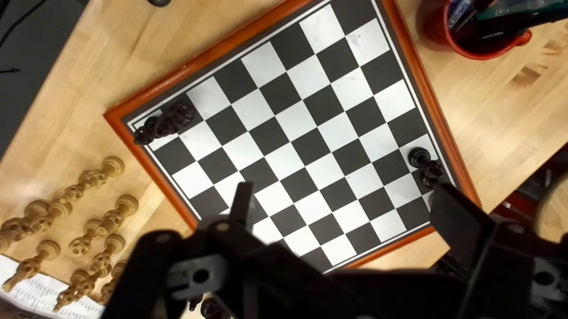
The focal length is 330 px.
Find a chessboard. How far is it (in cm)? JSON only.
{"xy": [288, 117], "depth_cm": 41.4}
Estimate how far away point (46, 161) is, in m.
0.44
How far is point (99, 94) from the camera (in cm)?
41.3
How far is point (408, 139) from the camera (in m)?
0.43
